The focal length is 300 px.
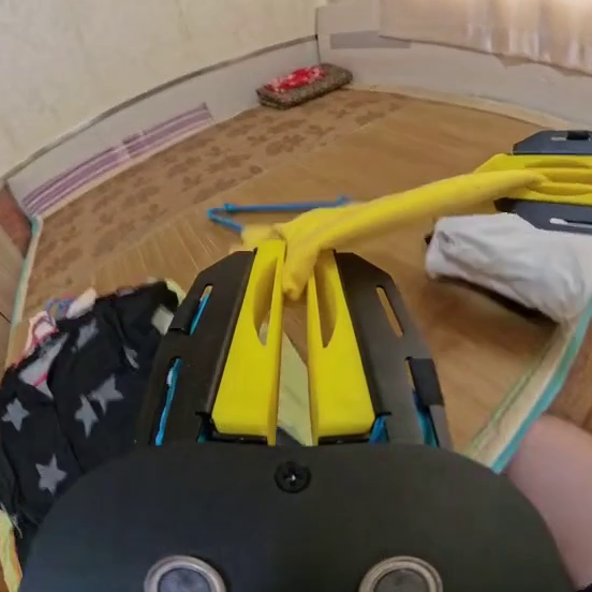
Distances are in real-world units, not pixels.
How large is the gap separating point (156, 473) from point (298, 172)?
1.109 metres

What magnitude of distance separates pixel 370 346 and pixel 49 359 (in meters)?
0.738

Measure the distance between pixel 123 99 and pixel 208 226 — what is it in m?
1.265

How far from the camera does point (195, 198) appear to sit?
3.567ft

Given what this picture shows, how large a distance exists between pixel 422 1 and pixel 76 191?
2310 mm

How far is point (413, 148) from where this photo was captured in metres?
0.991

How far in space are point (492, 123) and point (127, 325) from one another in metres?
1.480

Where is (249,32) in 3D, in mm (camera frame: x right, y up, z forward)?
(-331, 1719, 1491)

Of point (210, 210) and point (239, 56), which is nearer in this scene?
point (210, 210)

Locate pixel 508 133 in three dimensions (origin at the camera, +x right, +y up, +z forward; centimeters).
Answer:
(87.2, 62.5, 91.7)

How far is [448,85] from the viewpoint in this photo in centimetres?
125.0

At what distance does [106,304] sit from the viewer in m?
0.538

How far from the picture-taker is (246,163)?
1.209 metres

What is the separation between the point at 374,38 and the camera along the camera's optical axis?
1.394 metres

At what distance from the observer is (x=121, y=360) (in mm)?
493

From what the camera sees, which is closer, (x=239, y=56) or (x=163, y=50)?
(x=163, y=50)

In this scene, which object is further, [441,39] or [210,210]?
[441,39]

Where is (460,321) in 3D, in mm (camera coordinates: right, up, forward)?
(308, -55, 521)

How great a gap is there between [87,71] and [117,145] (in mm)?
499

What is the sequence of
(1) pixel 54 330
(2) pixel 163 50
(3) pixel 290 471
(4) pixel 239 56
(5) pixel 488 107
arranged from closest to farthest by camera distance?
(3) pixel 290 471 < (1) pixel 54 330 < (5) pixel 488 107 < (2) pixel 163 50 < (4) pixel 239 56

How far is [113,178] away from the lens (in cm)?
155.4

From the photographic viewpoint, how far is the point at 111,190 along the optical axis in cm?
142.6

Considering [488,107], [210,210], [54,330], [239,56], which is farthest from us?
[239,56]
